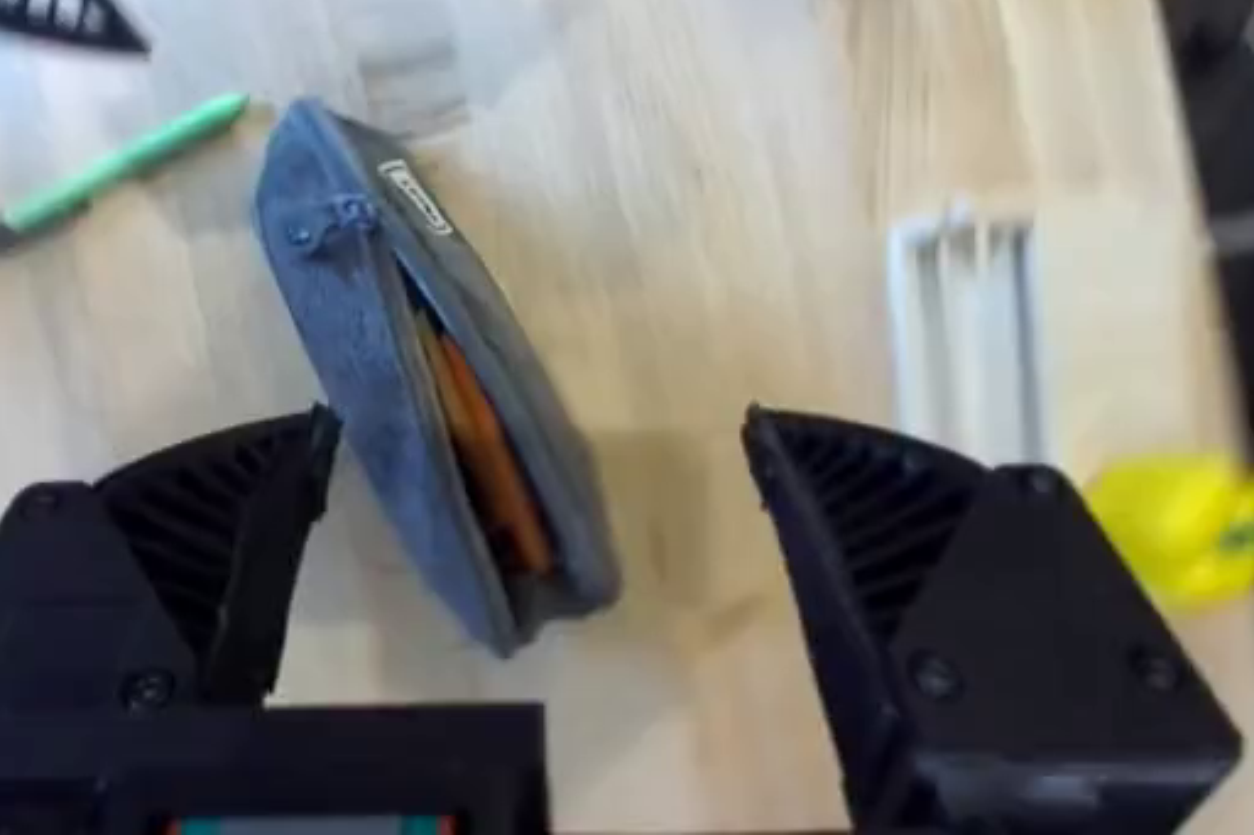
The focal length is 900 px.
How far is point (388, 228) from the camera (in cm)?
32.0
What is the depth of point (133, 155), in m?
0.40
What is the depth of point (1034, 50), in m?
0.46
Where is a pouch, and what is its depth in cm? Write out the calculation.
Position in the image: (434, 419)
Endpoints: (282, 111), (564, 618)
Size in the image = √((564 − 282)² + (618 − 111)²) = 580 px
Real size ≈ 23.7 cm
Depth = focal length × real size ÷ size in the image = 900 × 23.7 ÷ 580 = 36.8 cm
